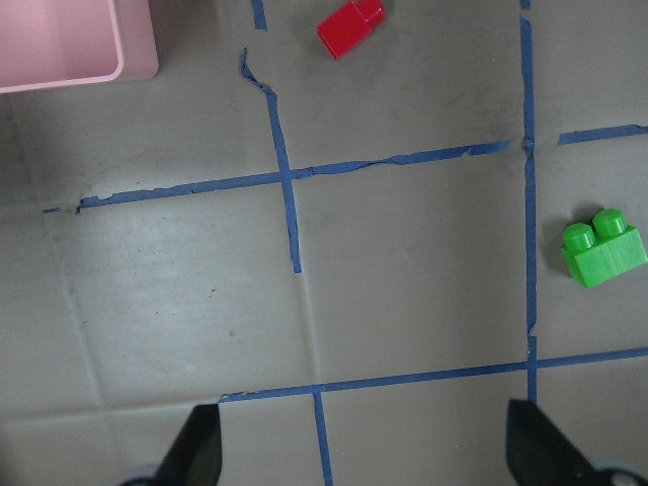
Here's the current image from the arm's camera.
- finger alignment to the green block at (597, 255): 24.8 centimeters right and 1.9 centimeters up
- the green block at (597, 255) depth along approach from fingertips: 29.2 centimeters
